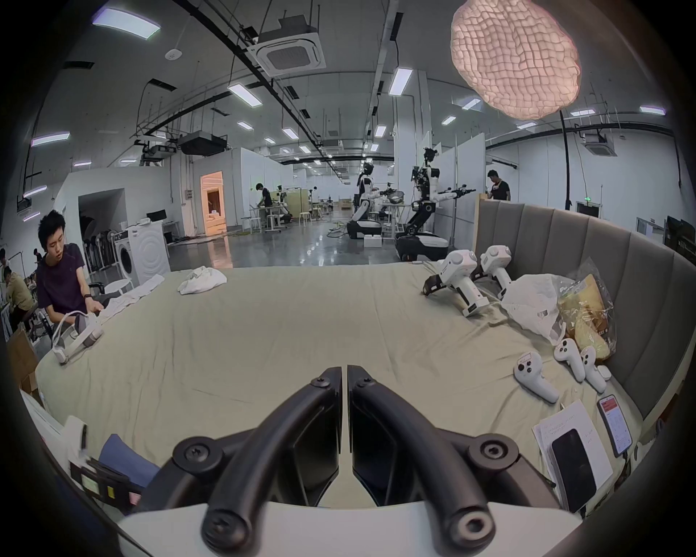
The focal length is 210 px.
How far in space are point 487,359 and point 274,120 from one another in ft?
27.16

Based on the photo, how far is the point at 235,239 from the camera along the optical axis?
497.8 centimetres

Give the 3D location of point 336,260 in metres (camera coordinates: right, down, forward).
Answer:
(-0.167, -0.266, 2.892)

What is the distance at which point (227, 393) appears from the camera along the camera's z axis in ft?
1.02

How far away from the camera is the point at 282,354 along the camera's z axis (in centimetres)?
43.2

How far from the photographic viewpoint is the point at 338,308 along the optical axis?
2.072 feet

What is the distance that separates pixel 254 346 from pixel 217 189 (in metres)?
7.84

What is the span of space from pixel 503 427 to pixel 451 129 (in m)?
8.51

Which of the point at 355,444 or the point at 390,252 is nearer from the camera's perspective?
the point at 355,444

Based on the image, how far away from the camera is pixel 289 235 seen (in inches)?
194.73

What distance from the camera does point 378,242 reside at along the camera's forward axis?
11.289 ft

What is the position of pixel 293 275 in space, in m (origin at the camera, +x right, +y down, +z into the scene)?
(-0.251, -0.018, 0.917)

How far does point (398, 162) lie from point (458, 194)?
3680 mm

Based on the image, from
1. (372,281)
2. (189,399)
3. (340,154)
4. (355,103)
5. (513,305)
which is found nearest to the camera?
(189,399)

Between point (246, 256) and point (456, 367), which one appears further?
point (246, 256)

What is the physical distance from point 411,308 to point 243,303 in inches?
22.32

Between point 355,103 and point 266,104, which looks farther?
point 355,103

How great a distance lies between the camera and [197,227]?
6.01 m

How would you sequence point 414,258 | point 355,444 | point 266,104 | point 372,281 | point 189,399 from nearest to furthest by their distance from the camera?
point 355,444 < point 189,399 < point 372,281 < point 414,258 < point 266,104

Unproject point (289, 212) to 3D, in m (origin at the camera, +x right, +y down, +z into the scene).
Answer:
(-1.967, -2.214, 6.472)

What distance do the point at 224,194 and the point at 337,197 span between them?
4007mm

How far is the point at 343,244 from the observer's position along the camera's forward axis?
382.3cm

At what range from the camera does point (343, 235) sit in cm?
453.9
